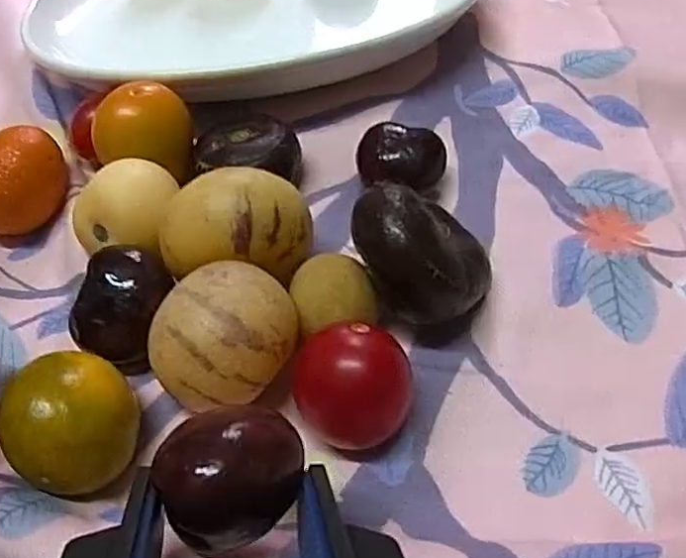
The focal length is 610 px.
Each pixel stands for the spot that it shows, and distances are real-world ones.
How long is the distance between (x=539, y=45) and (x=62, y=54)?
0.245 metres

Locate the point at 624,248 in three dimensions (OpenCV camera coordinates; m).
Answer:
(0.099, -0.012, 0.198)

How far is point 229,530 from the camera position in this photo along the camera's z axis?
0.334ft

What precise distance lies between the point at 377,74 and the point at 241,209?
0.441ft

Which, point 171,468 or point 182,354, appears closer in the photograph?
point 171,468

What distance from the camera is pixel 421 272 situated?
6.41 inches

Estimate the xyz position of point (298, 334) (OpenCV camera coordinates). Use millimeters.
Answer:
(-12, 15, 163)

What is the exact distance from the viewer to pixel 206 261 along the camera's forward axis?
168mm

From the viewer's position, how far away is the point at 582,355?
174 mm

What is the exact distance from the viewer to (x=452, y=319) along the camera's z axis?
0.612 feet

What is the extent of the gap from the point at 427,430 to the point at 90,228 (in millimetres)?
124

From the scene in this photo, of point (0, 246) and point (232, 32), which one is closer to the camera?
point (0, 246)

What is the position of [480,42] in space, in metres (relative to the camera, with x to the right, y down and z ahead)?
(0.072, -0.118, 0.286)

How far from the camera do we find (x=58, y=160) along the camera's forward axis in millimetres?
216

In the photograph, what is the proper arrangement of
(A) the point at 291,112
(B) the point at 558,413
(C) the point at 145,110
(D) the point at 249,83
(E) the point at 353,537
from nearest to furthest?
(E) the point at 353,537
(B) the point at 558,413
(C) the point at 145,110
(D) the point at 249,83
(A) the point at 291,112

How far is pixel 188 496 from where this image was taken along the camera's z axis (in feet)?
0.327

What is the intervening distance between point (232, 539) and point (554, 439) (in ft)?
0.315

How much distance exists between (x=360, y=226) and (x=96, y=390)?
84 millimetres

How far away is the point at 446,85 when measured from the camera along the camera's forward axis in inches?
10.31

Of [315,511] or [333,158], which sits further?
[333,158]

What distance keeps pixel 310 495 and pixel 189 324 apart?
0.059 metres

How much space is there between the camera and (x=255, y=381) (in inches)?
5.87

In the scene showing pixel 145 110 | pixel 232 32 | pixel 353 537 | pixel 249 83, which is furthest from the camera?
pixel 232 32
